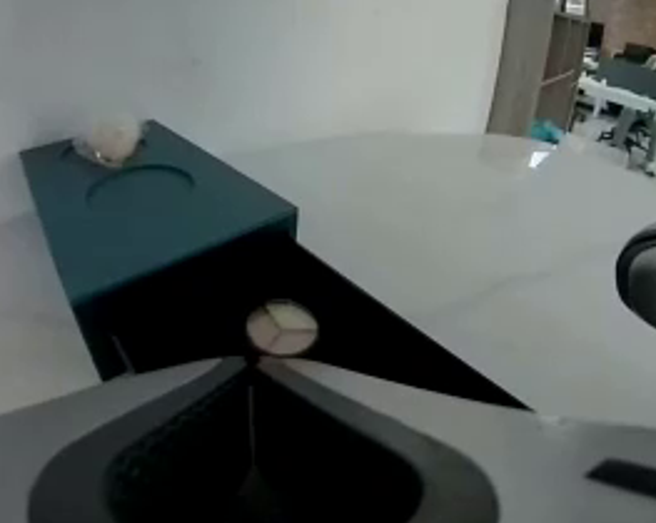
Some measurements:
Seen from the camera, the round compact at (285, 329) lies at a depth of 22.4 centimeters.
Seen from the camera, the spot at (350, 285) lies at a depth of 22.3 centimeters.
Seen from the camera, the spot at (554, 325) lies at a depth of 28.3 centimeters.
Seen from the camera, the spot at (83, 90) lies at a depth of 28.7 centimeters.
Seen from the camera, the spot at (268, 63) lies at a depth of 43.3 centimeters.
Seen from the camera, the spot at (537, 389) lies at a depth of 23.6 centimeters.
